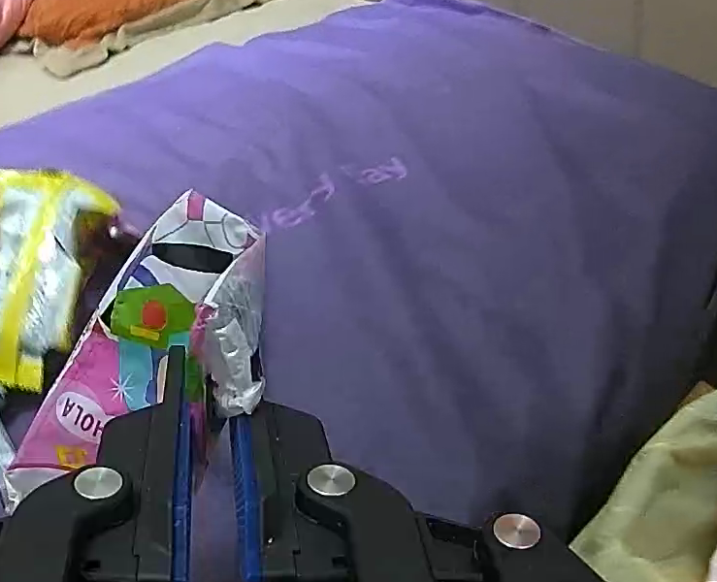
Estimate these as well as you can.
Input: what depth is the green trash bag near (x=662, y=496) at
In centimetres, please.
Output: 19.8 cm
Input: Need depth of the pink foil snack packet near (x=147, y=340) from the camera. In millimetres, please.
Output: 135 mm
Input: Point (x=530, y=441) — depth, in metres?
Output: 0.256 m
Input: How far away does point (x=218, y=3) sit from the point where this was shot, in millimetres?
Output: 867 mm
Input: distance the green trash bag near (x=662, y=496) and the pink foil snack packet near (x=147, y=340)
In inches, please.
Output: 7.5 in
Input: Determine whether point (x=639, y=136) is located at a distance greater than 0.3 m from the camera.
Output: yes
